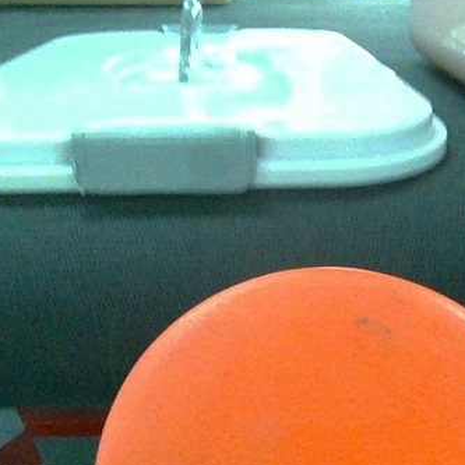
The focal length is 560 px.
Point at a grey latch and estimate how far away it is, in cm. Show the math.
Position in the image: (140, 158)
Endpoints: (71, 159), (257, 159)
Size in pixels = 257 - 71 = 186 px
Actual size ≈ 6.4 cm
Depth = focal length × actual size / size in pixels = 560 × 6.4 / 186 = 19.3 cm
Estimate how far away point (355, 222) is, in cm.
19.2
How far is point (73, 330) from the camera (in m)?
0.18
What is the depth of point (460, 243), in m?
0.19
